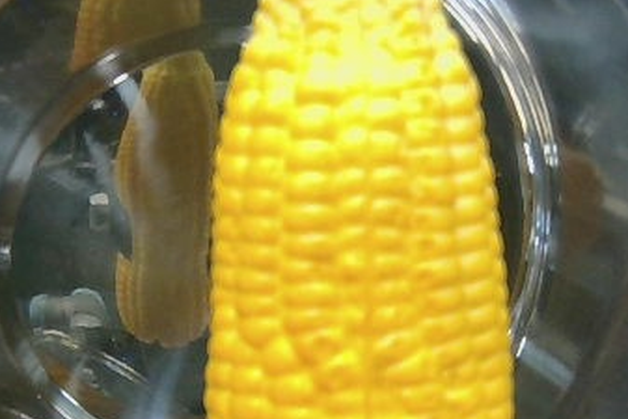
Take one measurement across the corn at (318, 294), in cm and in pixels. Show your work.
True size ~ 4.2 cm
Opposite edges: (211, 294), (507, 294)
Apparent size = 507 - 211 = 296 px
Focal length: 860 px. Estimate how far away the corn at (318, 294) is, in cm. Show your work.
Depth = focal length * true size / apparent size = 860 * 4.2 / 296 = 12.2 cm
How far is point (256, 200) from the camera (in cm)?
11.4
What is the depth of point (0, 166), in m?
0.229
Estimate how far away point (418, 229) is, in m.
0.111
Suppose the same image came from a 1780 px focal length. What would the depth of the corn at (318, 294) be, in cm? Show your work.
Depth = focal length * true size / apparent size = 1780 * 4.2 / 296 = 25.3 cm
